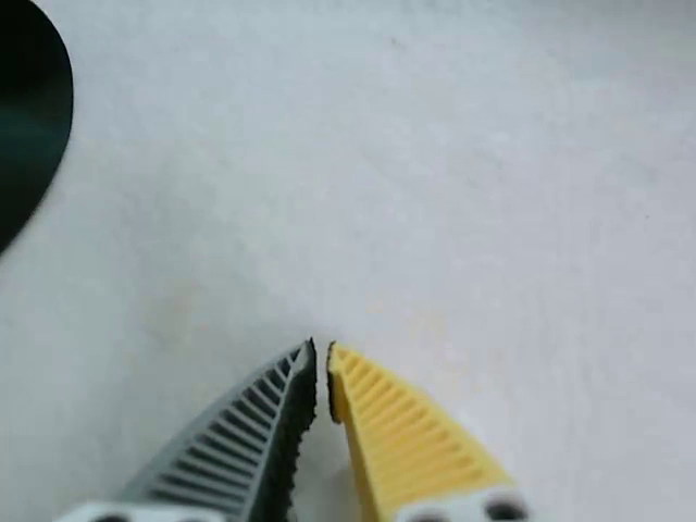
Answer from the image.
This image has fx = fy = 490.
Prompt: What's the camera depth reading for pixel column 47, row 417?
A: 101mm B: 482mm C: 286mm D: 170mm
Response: D

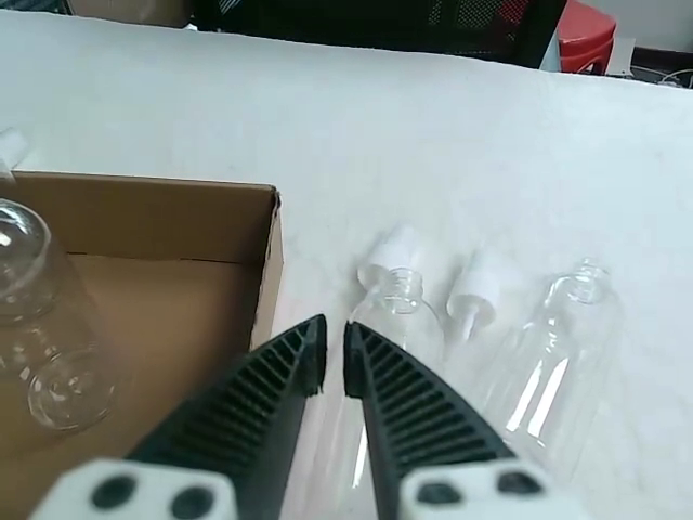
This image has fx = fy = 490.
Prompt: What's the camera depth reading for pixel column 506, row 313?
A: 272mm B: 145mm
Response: A

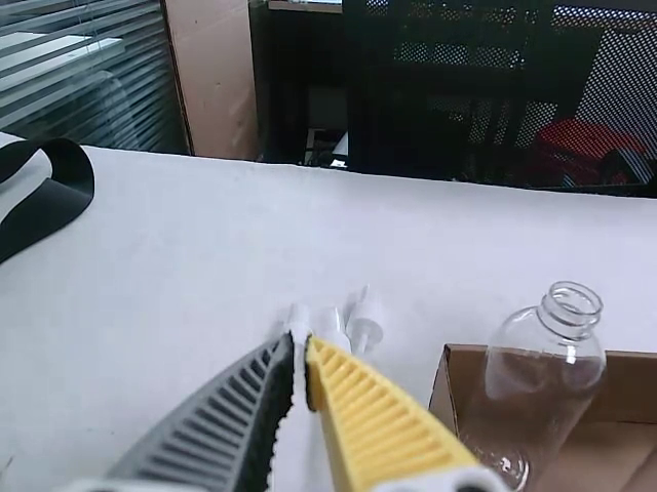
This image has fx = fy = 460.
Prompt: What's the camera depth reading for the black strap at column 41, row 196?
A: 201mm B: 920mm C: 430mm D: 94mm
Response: C

